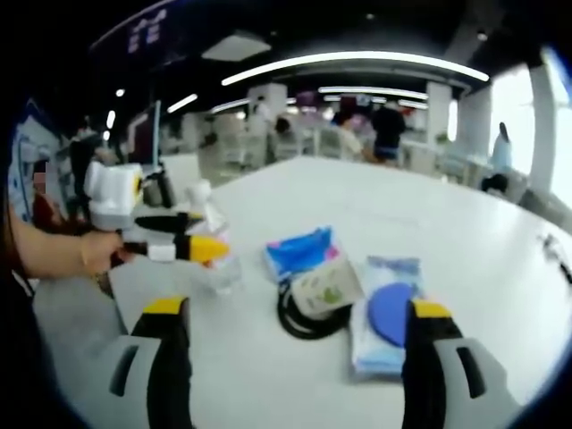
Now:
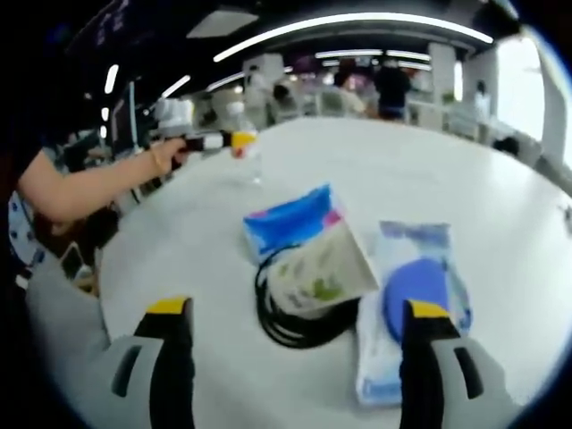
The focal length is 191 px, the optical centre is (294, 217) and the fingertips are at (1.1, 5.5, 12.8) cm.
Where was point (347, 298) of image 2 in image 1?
[344, 303]
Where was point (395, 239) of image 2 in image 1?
[377, 268]
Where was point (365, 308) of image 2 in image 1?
[356, 311]
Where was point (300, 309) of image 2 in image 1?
[314, 311]
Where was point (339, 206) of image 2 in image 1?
[337, 244]
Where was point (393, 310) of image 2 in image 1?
[375, 316]
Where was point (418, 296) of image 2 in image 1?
[394, 308]
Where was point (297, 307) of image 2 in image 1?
[312, 308]
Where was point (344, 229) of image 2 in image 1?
[344, 259]
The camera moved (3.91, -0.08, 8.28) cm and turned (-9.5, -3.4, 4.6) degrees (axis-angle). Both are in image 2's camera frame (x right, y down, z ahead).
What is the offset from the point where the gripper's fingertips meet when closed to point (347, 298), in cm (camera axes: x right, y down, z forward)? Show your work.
Same point in image 1: (344, 303)
Lens distortion: too large to triangulate
Estimated depth ≈ 13.3 cm
Right of the camera ≈ 4.1 cm
Down from the camera ≈ 6.2 cm
Offset = (right, down, depth) - fingertips = (4.1, 6.2, 13.3) - (1.1, 5.5, 12.8) = (3.0, 0.7, 0.5) cm
Between the fingers? maybe
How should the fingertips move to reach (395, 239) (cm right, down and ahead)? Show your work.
Same point in image 1: (377, 268)
Lens distortion: too large to triangulate
Estimated depth ≈ 20.9 cm
Right of the camera ≈ 12.4 cm
Down from the camera ≈ 2.6 cm
Offset = (right, down, depth) - fingertips = (12.4, 2.6, 20.9) - (1.1, 5.5, 12.8) = (11.3, -2.9, 8.1) cm
Between the fingers? no
